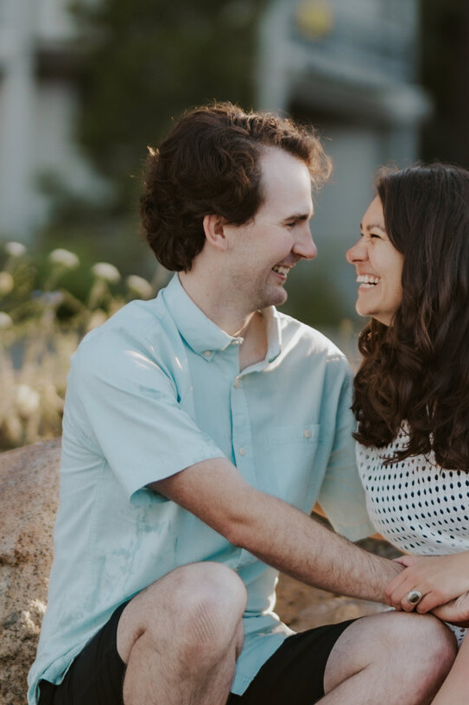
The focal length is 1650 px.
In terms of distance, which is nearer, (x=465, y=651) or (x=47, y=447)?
(x=465, y=651)

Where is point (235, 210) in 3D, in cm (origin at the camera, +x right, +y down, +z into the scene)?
(0, -30, 361)

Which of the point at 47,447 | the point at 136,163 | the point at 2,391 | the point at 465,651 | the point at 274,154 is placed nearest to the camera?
the point at 465,651

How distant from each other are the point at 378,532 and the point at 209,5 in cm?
1735

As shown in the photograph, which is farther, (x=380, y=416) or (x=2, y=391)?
(x=2, y=391)

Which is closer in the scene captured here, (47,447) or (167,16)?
(47,447)

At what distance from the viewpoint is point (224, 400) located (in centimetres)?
363

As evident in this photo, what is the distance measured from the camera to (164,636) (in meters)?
3.20

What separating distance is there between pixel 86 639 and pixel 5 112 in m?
20.2

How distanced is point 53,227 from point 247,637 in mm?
17234

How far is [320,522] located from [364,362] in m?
0.41

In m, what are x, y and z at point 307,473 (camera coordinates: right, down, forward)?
(0.17, 0.27, 3.74)

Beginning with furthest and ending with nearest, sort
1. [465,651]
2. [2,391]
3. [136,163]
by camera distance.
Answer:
1. [136,163]
2. [2,391]
3. [465,651]

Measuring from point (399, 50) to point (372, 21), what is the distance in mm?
586

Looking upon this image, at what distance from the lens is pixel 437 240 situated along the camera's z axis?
348 centimetres

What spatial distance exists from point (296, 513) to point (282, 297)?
0.58 m

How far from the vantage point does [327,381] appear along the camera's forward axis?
3785 mm

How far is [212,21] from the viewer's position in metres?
20.4

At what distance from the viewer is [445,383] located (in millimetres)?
3432

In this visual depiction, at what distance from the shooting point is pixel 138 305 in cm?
360

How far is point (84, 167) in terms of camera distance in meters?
22.5

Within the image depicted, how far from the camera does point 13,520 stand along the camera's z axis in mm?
4185

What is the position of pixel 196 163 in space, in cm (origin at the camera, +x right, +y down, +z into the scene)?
(-8, -41, 362)
